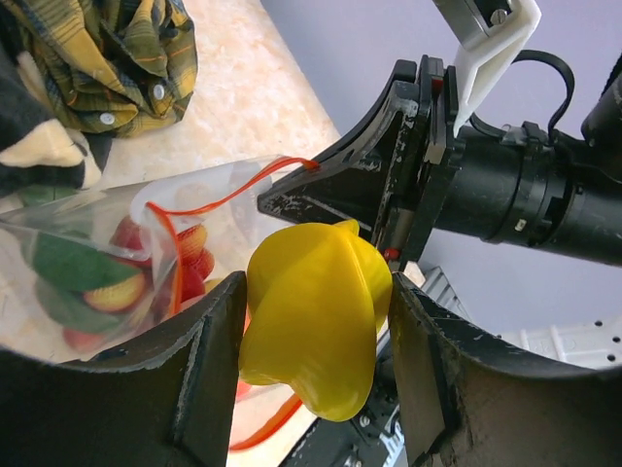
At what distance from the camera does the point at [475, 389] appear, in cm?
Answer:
Depth: 6.2cm.
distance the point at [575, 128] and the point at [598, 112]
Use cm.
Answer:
Roughly 49.3cm in a straight line.
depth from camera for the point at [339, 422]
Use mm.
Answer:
Close to 488mm.
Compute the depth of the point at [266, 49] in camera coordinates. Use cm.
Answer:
The point at [266, 49] sits about 70.4cm away.
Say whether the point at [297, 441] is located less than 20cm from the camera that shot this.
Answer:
No
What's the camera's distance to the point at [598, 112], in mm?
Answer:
That's 161mm.
